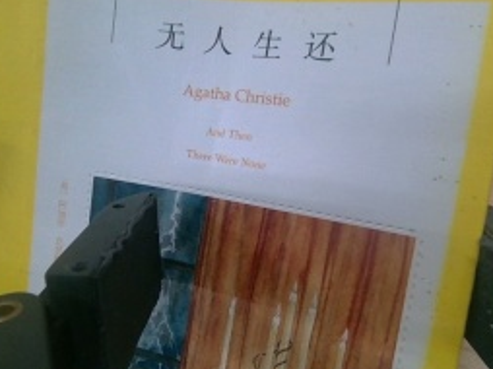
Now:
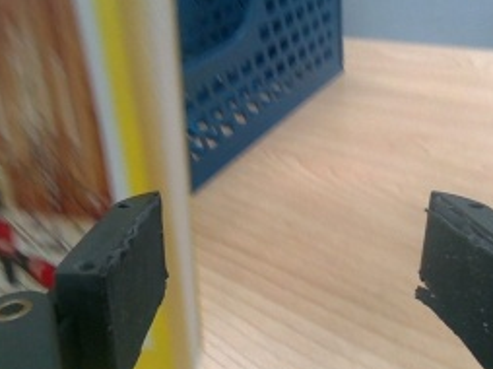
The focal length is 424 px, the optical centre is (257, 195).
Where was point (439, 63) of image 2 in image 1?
out of view
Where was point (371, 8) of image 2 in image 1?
out of view
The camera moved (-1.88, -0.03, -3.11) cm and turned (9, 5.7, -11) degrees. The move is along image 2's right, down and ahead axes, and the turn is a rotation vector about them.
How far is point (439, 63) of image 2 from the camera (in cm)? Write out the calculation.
In image 1: out of view, so can't triangulate
Depth by eye ≈ 44.6 cm
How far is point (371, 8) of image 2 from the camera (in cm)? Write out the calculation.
In image 1: out of view, so can't triangulate
Depth by eye ≈ 187.5 cm
